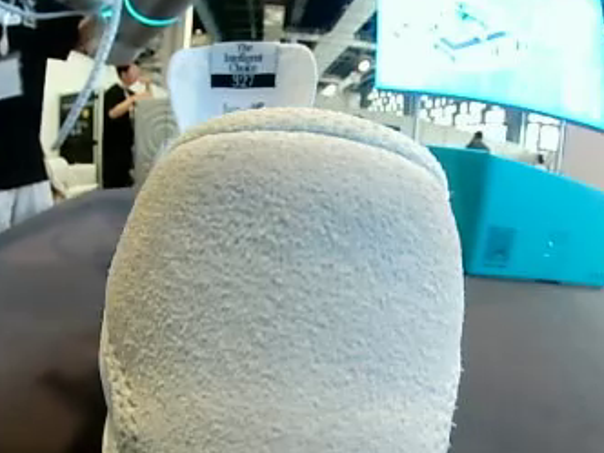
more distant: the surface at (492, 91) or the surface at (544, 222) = The surface at (492, 91)
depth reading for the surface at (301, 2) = 587.7 cm
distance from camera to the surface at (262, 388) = 5.1 cm
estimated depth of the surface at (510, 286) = 39.2 cm
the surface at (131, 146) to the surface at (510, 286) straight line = 328.4 cm
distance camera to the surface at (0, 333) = 19.9 cm
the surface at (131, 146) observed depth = 309.0 cm
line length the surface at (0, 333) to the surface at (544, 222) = 55.9 cm
